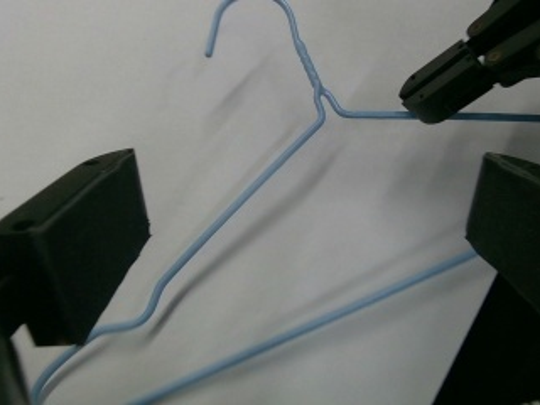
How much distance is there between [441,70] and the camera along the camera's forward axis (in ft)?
0.62

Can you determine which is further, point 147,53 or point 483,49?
point 147,53

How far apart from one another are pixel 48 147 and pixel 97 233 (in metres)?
0.20

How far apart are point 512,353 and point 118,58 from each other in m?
0.34

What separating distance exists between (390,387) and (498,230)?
13.8 cm

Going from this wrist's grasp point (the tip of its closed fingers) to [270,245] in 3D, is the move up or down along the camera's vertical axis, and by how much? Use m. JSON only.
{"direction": "down", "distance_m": 0.030}

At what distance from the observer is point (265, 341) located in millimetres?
195

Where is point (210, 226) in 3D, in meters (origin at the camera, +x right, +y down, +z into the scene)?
(-0.036, 0.015, 0.222)

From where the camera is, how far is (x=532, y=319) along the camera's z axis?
0.22 meters

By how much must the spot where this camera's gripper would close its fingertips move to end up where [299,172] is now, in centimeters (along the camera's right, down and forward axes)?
(1.0, -1.5, 13.1)

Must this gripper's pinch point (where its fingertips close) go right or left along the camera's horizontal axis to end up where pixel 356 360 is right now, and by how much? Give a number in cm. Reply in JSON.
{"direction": "right", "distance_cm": 3.6}

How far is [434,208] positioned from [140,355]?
191 millimetres

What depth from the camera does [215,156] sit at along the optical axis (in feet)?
0.80

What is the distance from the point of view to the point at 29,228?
6.3cm

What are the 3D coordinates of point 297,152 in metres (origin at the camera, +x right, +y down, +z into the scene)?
(0.019, -0.033, 0.245)

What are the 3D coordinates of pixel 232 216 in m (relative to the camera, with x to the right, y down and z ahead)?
(-0.023, 0.009, 0.225)

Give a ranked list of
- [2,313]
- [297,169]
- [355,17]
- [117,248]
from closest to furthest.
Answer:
[2,313], [117,248], [297,169], [355,17]

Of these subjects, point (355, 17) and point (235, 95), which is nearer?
point (235, 95)

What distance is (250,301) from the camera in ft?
0.67

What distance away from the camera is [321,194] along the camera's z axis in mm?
232

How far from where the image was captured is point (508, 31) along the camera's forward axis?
0.585 feet

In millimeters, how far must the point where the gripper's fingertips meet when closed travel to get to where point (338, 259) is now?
118

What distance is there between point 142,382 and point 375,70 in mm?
257

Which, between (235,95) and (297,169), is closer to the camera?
(297,169)

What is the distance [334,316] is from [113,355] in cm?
11.8

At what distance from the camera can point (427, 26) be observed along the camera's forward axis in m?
0.30

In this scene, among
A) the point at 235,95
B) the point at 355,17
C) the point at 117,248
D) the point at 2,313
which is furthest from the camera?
the point at 355,17
